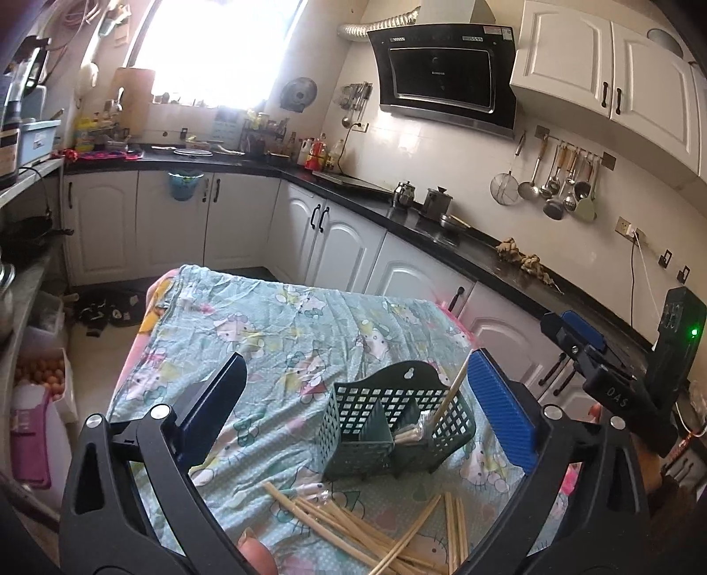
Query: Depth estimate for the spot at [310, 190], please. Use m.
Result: Close to 1.295 m.
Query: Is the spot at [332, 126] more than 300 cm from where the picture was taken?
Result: Nope
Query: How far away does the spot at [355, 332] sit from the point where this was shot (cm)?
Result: That's 57.6 cm.
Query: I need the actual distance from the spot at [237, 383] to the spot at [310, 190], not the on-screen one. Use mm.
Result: I get 1308 mm.
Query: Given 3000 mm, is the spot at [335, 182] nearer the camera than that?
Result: Yep
